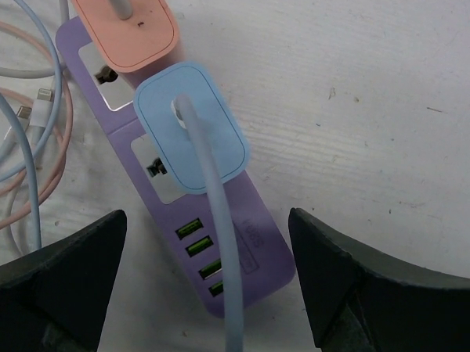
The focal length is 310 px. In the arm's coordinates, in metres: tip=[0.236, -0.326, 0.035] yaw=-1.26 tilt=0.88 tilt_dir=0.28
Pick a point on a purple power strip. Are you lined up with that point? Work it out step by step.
Purple power strip: at (267, 261)
Going straight down, the gripper lands at: (207, 217)
Offset right in the image ≈ 0.028 m
Offset up in the image ≈ -0.020 m
Image right, in the arm's axes = (cos(yaw), sin(yaw)) = (cos(-1.26), sin(-1.26)) = (0.306, -0.952)
Image up, in the arm's axes = (-sin(yaw), cos(yaw)) = (0.952, 0.306)
Move = offset right × image right + offset up × image up = 0.028 × (0.306, -0.952) + (-0.020) × (0.952, 0.306) = (-0.010, -0.033) m
New position = tip + move = (0.236, -0.326) + (-0.010, -0.033) = (0.226, -0.359) m
Distance to move = √((-0.010)² + (-0.033)²) = 0.034 m
Lined up (within 0.02 m)? 0.034 ≥ 0.02, so no
